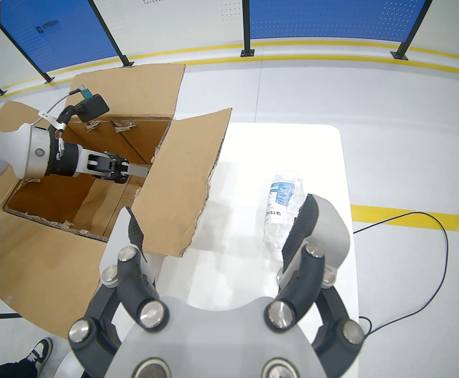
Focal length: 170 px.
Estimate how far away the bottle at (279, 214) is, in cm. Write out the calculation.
Real span ~ 16.8 cm
Endpoints: (268, 250), (294, 172)
Apparent span = sqrt((294 - 268)**2 + (250 - 172)**2) = 82 px
Distance from the camera = focal length * real span / apparent span = 170 * 16.8 / 82 = 34.8 cm
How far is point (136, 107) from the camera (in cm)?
34.0
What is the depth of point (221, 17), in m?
1.596
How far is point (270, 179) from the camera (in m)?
0.417
